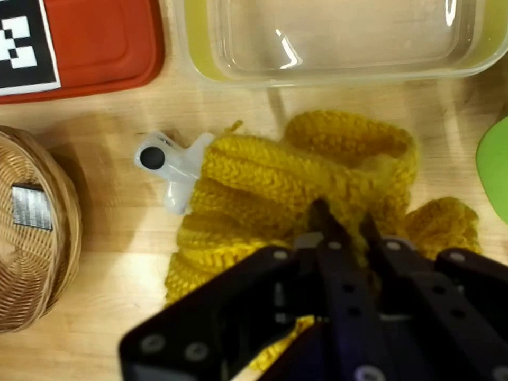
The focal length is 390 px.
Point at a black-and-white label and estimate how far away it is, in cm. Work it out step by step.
Location: (31, 207)
Endpoints: (30, 185), (32, 227)
Apparent size = √((32 - 30)² + (227 - 185)²) = 42 px
Physical size ≈ 4.4 cm
Depth = focal length × physical size / apparent size = 390 × 4.4 / 42 = 40.9 cm
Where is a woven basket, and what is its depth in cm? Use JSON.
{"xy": [62, 227], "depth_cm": 35.9}
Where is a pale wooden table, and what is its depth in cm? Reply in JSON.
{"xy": [112, 288], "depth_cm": 45.1}
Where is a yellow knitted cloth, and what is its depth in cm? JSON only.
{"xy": [262, 182], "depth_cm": 17.9}
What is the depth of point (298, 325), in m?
0.13
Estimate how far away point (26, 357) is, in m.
0.51
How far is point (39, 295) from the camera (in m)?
0.41
